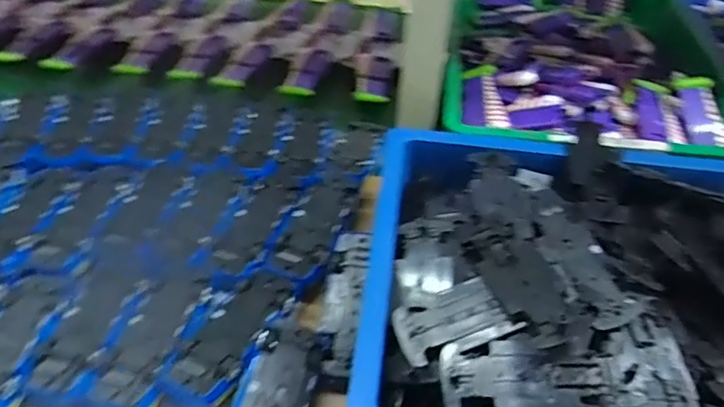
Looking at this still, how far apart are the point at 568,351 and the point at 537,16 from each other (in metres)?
0.733

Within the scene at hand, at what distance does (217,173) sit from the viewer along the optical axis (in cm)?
61.0

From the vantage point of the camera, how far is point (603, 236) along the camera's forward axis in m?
0.474

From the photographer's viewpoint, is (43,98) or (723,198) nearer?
(723,198)

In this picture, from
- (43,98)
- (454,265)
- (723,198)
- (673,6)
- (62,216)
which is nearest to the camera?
(454,265)

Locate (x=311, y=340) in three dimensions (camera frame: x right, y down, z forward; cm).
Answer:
(-4.0, 11.1, 46.7)

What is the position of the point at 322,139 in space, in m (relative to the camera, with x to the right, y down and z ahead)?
(-0.046, -0.074, 0.658)

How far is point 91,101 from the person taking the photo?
0.699 m

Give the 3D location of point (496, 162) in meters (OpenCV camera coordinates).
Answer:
(0.123, -0.037, 0.512)

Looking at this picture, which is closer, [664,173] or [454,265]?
[454,265]

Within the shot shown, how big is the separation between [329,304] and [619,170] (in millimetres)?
296

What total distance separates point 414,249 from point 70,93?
0.511m

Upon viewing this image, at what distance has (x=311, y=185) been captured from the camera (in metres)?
0.596

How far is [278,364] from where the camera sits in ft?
1.460

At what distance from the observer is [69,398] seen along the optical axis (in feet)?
1.439

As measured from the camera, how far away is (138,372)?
0.445 meters

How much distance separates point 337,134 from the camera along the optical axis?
674 millimetres

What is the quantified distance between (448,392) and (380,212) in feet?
0.508

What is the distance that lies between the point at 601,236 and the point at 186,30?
69.7 cm

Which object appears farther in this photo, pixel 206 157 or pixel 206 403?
pixel 206 157

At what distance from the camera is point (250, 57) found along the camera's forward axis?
2.739 feet

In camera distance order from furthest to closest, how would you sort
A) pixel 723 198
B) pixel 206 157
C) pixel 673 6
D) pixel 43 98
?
pixel 673 6, pixel 43 98, pixel 206 157, pixel 723 198

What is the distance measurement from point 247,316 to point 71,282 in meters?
0.162
